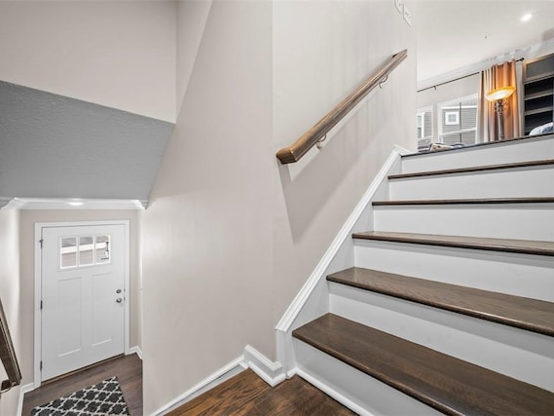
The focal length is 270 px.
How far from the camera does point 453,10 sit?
10.4 ft

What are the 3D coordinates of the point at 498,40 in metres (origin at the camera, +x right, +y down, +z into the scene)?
(3.19, -2.41, 3.73)

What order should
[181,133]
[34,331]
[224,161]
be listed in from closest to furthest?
[224,161] → [181,133] → [34,331]

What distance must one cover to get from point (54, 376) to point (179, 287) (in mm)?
3992

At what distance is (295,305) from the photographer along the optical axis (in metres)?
1.13

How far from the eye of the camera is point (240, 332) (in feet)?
4.05

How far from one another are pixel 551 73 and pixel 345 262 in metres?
4.88

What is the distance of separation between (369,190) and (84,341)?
5043mm

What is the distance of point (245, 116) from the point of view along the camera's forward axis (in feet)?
3.97

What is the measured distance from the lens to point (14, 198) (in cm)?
207

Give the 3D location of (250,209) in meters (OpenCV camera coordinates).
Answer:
(-0.11, 0.01, 1.17)

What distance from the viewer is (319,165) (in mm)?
1276

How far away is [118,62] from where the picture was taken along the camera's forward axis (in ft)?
5.56

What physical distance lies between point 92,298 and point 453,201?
5205 mm

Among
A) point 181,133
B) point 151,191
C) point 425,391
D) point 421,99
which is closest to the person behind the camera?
point 425,391

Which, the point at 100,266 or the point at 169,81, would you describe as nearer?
the point at 169,81

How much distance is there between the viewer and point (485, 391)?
0.74 meters

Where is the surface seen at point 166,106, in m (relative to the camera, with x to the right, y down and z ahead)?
(-0.76, -0.69, 1.89)

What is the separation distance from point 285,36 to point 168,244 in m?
1.59

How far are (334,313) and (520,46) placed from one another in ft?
16.8

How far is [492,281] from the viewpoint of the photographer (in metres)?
0.99

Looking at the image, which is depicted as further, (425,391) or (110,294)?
(110,294)
